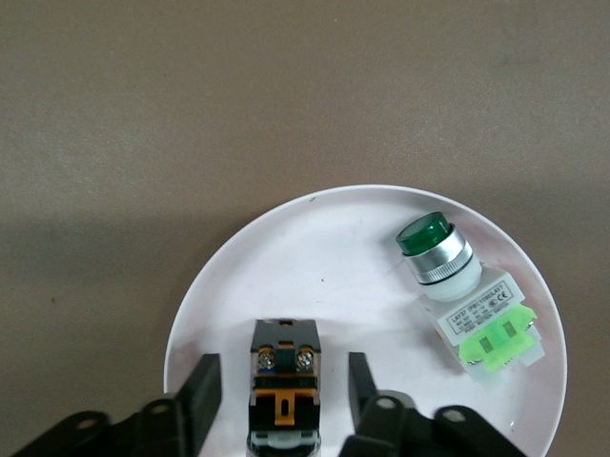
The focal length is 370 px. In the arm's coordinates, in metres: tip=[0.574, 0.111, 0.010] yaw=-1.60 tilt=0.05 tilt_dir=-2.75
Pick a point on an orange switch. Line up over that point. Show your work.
Orange switch: pixel (285, 393)
Going straight down, the gripper lands at: (284, 372)
Offset right in the image ≈ 0.001 m
Offset up in the image ≈ -0.002 m
Image right, in the arm's axes = (cos(yaw), sin(yaw)) = (cos(-1.60), sin(-1.60)) = (-0.029, -1.000)
Image up, in the arm's axes = (-sin(yaw), cos(yaw)) = (1.000, -0.029)
Move = offset right × image right + offset up × image up = 0.001 × (-0.029, -1.000) + (-0.002) × (1.000, -0.029) = (-0.002, -0.001) m
Goal = tip + move = (0.574, 0.111) + (-0.002, -0.001) = (0.572, 0.110) m
Distance to move = √((-0.002)² + (-0.001)²) = 0.002 m
Lined up already (within 0.02 m)? 0.002 < 0.02, so yes
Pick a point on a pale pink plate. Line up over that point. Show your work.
Pale pink plate: pixel (315, 253)
Going straight down, the gripper lands at: (284, 372)
Offset right in the image ≈ 0.016 m
Offset up in the image ≈ 0.049 m
Image right, in the arm's axes = (cos(yaw), sin(yaw)) = (cos(-1.60), sin(-1.60)) = (-0.029, -1.000)
Image up, in the arm's axes = (-sin(yaw), cos(yaw)) = (1.000, -0.029)
Move = offset right × image right + offset up × image up = 0.016 × (-0.029, -1.000) + 0.049 × (1.000, -0.029) = (0.049, -0.017) m
Goal = tip + move = (0.574, 0.111) + (0.049, -0.017) = (0.623, 0.094) m
Distance to move = √(0.049² + (-0.017)²) = 0.052 m
Lined up already (within 0.02 m)? 0.052 ≥ 0.02, so no
